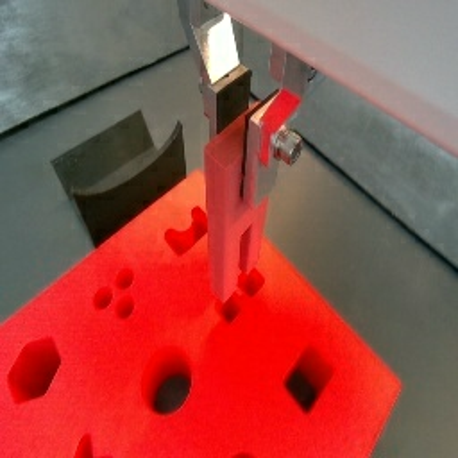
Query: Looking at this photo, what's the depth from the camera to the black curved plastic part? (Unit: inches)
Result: 14 in
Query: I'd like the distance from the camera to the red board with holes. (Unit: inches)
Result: 8 in
